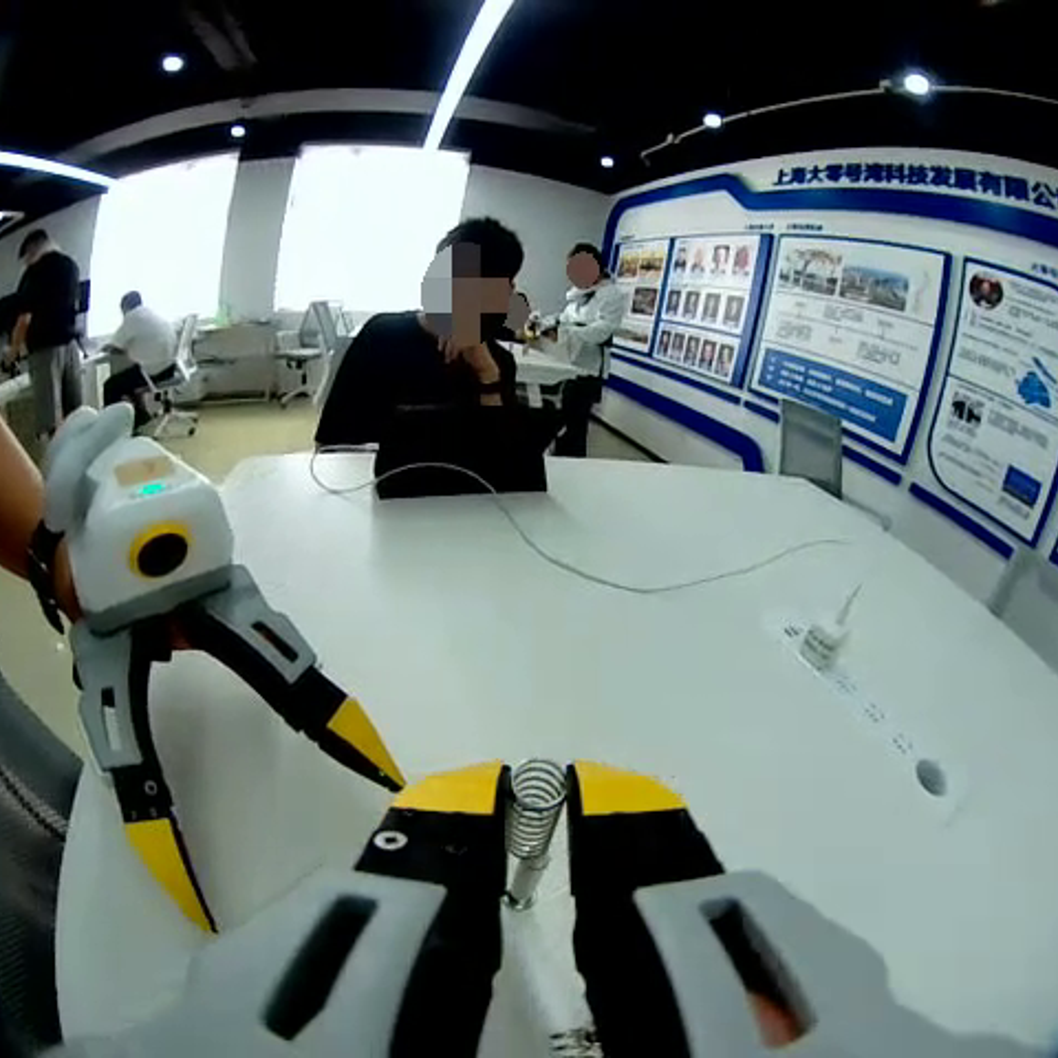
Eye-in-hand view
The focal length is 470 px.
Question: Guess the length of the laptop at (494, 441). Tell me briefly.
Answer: 20.9 centimeters or so.

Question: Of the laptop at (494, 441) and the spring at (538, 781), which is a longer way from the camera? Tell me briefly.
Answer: The more distant is the laptop.

